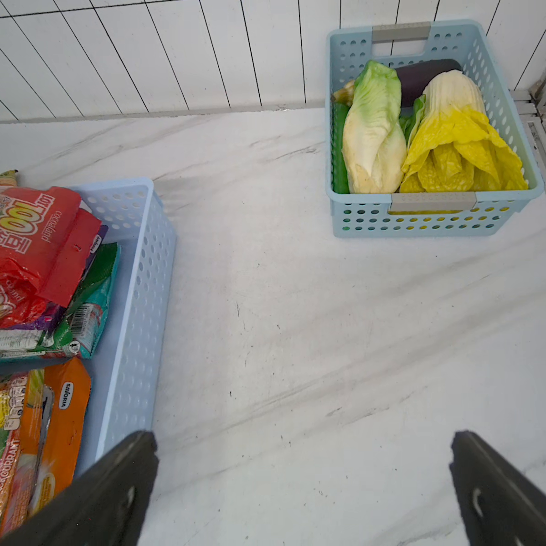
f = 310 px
Q1. How much do the fingers need to go left or right to get in line with the basket located at (x=368, y=215) (cm)? Positive means right.
A1. +6.8

Q2. How far forward until the jaws are level with the basket located at (x=368, y=215) (cm)?
A2. 26.2

